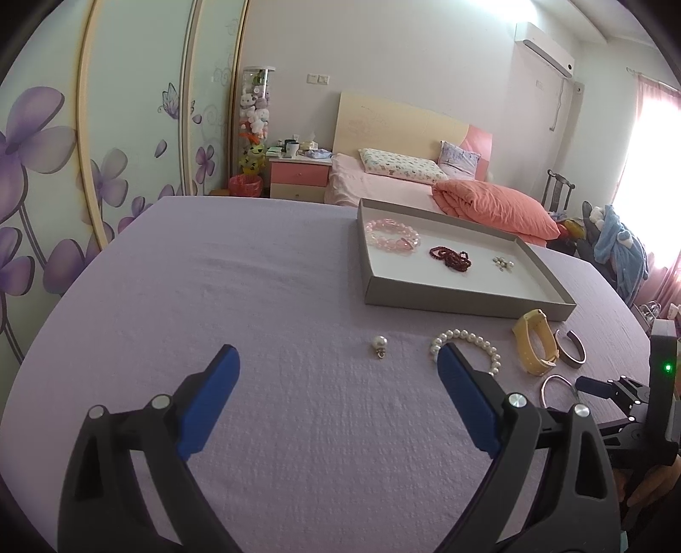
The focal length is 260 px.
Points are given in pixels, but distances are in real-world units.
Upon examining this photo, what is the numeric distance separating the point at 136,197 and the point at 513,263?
131.6cm

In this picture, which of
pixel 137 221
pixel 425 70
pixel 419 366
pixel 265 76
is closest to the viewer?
pixel 419 366

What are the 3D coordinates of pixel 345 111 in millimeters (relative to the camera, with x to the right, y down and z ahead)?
(47, -1335, 1801)

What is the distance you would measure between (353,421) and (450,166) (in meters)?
2.325

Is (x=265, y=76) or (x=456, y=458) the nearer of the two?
(x=456, y=458)

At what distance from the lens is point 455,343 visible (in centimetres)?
23.3

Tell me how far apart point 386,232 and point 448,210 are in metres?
1.190

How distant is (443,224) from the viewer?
42.0 cm

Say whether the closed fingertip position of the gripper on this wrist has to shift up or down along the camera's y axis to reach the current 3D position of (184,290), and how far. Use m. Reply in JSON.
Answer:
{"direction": "up", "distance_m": 0.022}

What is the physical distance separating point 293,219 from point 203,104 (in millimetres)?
1513

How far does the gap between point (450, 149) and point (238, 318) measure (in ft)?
7.533

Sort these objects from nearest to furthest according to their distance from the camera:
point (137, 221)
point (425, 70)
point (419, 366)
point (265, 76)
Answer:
point (419, 366) → point (137, 221) → point (265, 76) → point (425, 70)

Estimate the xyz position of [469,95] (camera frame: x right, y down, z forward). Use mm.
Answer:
(1196, -1676, 1748)

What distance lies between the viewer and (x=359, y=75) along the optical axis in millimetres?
1665

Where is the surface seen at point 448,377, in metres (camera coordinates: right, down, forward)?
(0.045, 0.042, 0.096)

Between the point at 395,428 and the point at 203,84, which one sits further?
the point at 203,84

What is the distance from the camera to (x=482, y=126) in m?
1.931

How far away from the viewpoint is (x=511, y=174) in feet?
7.334

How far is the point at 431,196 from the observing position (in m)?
1.588

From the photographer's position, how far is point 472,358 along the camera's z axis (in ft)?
0.717

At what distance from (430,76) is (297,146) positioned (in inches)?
52.93

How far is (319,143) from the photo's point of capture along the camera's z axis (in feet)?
6.597

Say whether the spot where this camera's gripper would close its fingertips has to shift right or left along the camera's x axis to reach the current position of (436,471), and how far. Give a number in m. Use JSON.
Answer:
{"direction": "right", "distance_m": 0.067}

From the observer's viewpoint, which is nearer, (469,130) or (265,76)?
(265,76)

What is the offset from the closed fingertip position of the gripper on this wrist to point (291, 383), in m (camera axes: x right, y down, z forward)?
(-0.035, 0.043, 0.049)

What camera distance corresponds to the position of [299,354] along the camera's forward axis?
0.660 feet

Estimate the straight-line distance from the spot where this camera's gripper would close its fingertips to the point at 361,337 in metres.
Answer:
0.098
